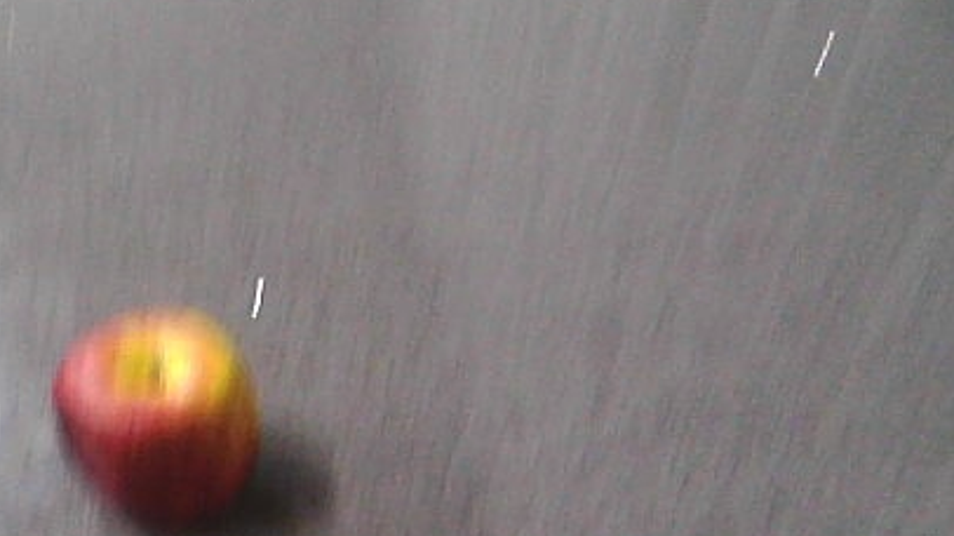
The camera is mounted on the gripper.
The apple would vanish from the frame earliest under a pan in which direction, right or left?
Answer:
Right.
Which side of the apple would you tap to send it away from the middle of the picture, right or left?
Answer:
Right.
